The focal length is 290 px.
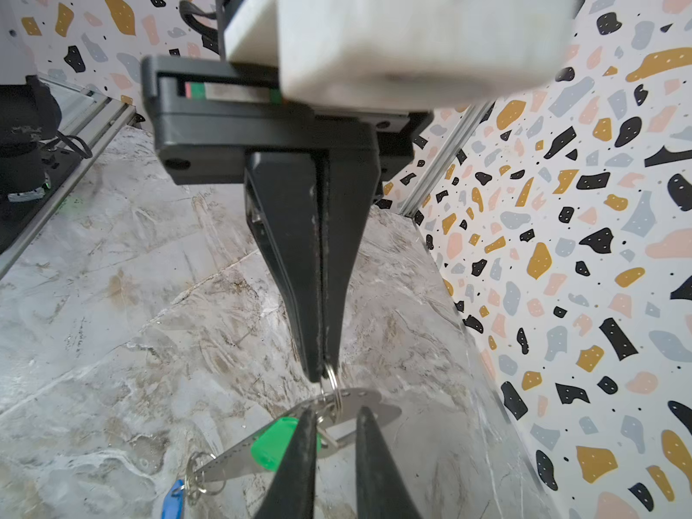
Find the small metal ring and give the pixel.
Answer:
(331, 376)

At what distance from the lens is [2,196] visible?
0.342 m

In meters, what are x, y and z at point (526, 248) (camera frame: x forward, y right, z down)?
(0.581, 0.350, -0.020)

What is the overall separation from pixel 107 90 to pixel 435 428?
2.770 feet

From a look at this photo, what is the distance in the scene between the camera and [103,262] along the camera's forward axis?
1.182ft

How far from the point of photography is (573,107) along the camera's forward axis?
550 millimetres

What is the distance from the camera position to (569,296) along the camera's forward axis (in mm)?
502

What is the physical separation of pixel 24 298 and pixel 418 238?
2.421ft

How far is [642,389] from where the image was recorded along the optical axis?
1.336 feet

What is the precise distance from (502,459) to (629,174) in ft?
1.488

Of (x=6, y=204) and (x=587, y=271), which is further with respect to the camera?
(x=587, y=271)

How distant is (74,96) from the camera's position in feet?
1.757

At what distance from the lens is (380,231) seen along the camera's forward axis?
73.4 cm

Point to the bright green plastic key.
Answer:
[272,442]

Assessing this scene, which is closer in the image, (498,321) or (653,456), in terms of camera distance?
(653,456)

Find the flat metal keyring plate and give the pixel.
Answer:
[360,399]

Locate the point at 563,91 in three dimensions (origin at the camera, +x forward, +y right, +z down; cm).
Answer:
(57.1, 41.7, -30.2)

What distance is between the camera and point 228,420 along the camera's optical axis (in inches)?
12.41

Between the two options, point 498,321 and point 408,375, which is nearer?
point 408,375

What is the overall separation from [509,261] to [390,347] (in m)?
0.314
